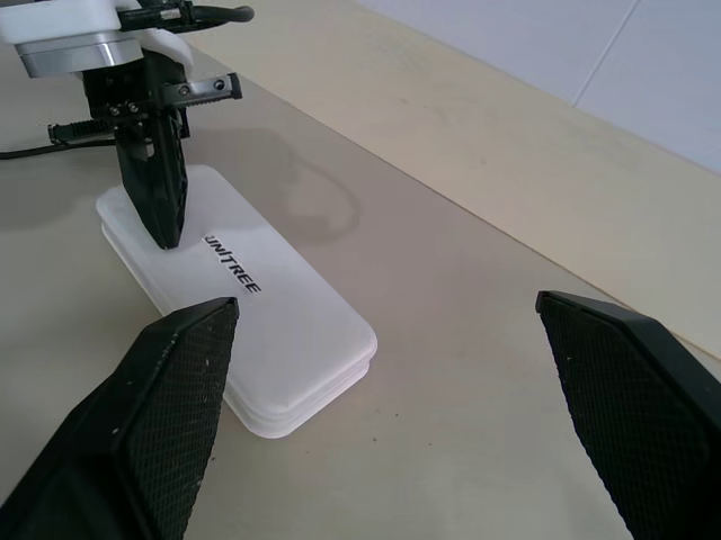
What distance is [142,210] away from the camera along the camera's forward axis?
0.843 ft

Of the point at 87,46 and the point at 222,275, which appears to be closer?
the point at 87,46

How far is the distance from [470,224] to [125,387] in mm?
339

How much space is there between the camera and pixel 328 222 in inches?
12.89

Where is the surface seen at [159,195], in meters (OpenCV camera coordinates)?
(-0.113, -0.043, 0.252)

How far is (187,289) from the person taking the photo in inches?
9.82

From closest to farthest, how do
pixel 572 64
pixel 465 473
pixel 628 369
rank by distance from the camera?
pixel 628 369 < pixel 465 473 < pixel 572 64

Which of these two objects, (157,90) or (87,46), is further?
(157,90)

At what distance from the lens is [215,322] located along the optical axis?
8.8 cm

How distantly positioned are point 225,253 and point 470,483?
187mm

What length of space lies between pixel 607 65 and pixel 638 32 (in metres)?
0.044

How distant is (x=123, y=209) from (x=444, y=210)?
0.242 metres

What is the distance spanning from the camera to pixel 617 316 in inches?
2.96

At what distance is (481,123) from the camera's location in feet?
1.660

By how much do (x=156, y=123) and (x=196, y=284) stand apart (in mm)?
91

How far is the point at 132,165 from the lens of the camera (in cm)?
24.9

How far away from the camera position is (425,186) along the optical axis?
0.395 m

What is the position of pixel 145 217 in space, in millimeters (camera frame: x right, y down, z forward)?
(-123, -31, 258)

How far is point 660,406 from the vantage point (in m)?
0.063

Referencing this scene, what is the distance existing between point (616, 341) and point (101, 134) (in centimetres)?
27.2

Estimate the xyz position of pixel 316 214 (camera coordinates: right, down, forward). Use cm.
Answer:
(-3.0, -4.2, 33.0)

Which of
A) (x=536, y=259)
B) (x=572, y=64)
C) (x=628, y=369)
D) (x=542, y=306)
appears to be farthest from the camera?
(x=572, y=64)

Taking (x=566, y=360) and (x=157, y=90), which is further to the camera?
(x=157, y=90)
